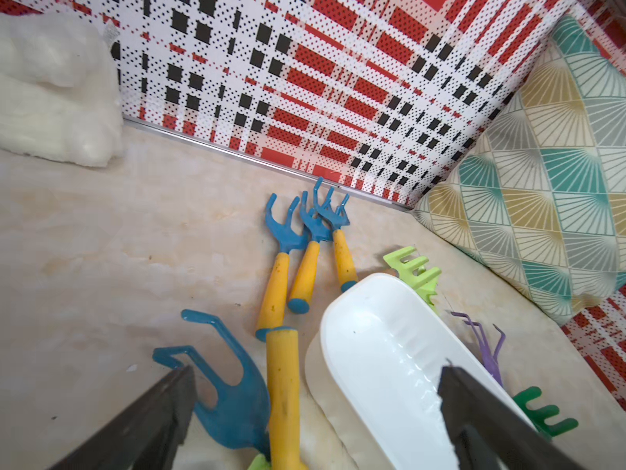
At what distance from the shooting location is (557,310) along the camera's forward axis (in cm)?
56.5

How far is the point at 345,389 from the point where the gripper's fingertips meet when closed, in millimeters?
132

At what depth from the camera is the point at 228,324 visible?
0.866 ft

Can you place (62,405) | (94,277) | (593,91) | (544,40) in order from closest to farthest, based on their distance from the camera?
(62,405) < (94,277) < (593,91) < (544,40)

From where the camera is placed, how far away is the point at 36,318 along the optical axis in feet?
0.662

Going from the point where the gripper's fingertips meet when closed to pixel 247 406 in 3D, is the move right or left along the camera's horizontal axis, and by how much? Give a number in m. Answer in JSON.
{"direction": "left", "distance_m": 0.049}

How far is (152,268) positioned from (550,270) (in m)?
0.676

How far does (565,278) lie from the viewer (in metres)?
0.509

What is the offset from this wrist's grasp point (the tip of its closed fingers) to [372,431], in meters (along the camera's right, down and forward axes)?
(0.043, 0.086, 0.100)

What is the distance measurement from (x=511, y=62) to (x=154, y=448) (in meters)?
0.675

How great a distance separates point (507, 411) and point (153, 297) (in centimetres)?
26.9

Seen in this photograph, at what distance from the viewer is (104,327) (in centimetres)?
21.7

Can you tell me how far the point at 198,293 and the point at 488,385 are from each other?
32.3cm

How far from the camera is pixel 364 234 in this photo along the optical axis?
1.558ft

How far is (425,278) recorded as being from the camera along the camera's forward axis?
42.1 centimetres

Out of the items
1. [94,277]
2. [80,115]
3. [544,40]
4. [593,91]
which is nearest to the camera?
[94,277]

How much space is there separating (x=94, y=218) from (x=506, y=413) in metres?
0.347

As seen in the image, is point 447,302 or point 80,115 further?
point 447,302

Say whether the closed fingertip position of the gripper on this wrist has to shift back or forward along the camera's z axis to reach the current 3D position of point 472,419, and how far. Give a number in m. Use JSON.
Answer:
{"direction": "back", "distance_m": 0.018}

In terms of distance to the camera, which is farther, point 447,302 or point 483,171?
point 483,171

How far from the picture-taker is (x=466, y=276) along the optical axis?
547mm

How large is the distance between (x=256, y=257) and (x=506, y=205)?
1.564 feet

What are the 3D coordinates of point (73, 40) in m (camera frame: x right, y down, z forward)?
(-0.208, -0.158, 0.228)

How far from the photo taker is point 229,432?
0.199 m

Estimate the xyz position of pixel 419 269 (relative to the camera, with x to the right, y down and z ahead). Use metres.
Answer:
(0.177, 0.054, 0.437)

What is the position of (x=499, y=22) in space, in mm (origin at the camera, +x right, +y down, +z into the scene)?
(306, -326, 425)

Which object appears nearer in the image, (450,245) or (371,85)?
(371,85)
